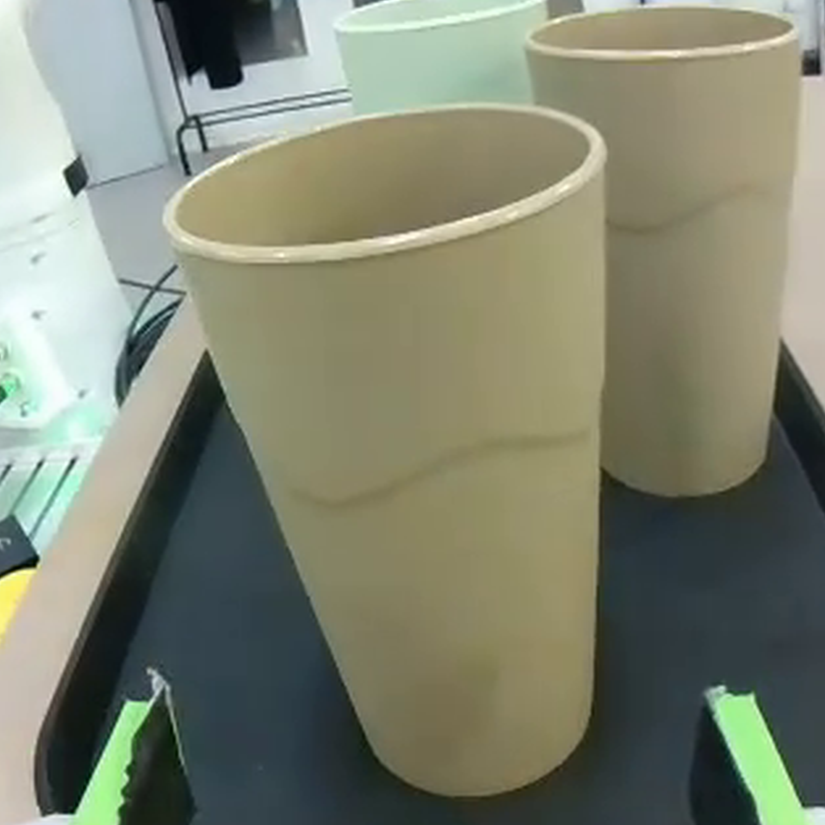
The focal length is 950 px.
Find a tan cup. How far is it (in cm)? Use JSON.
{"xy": [395, 271], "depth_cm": 14.5}
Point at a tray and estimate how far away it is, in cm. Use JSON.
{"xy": [768, 587], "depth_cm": 28.1}
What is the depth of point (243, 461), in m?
0.385
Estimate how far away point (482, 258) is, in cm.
14.7
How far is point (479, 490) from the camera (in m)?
0.175
